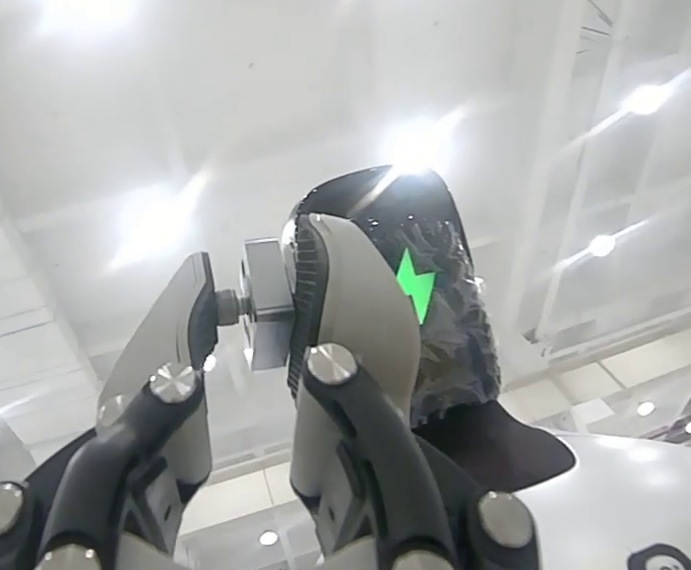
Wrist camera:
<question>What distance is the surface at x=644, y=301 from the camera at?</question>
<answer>Looks like 16.5 feet.</answer>
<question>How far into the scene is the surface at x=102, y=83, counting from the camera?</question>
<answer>8.2 feet.</answer>
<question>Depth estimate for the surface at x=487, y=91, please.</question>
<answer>It's about 10.9 feet away.</answer>
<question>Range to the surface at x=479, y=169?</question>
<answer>Close to 12.0 feet.</answer>
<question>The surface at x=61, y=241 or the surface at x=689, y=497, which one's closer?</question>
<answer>The surface at x=689, y=497, it seems.</answer>
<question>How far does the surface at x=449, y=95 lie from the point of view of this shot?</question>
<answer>It's about 10.7 feet away.</answer>
